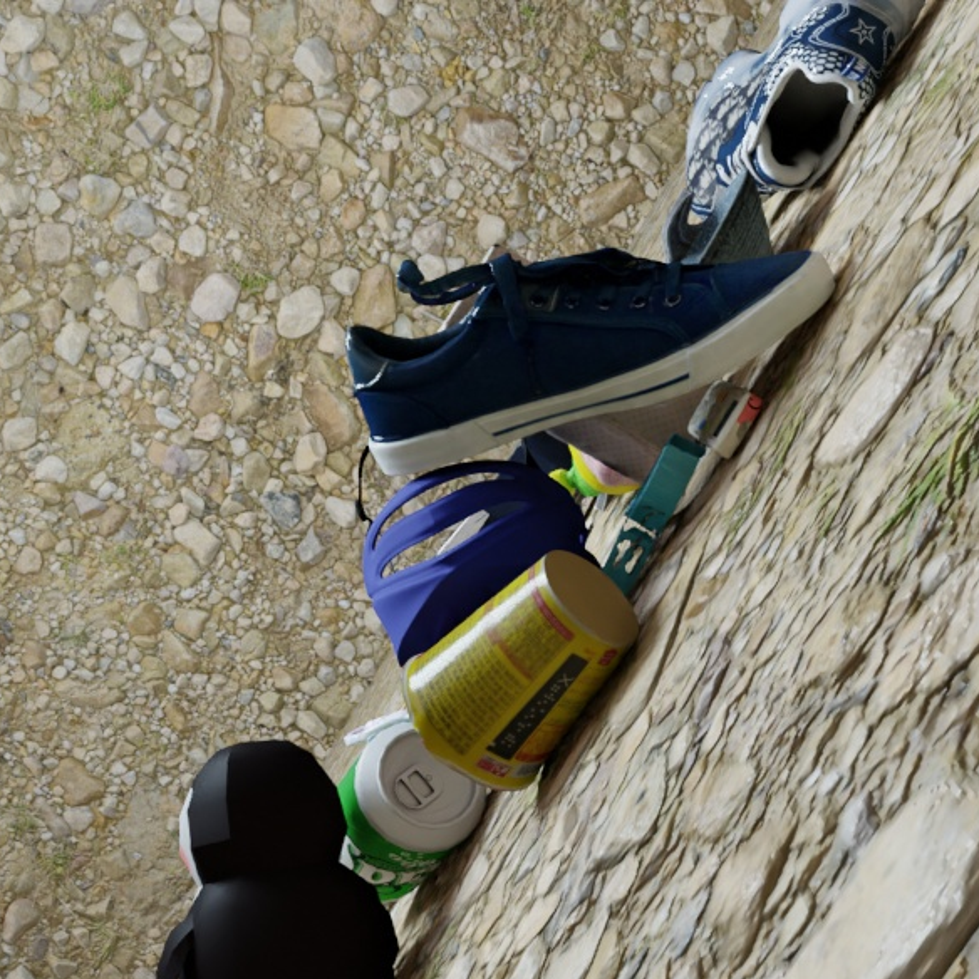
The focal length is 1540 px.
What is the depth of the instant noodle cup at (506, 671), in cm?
85.4
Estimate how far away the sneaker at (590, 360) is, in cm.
88.3
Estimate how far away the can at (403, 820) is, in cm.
103.0
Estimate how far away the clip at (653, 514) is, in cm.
89.9
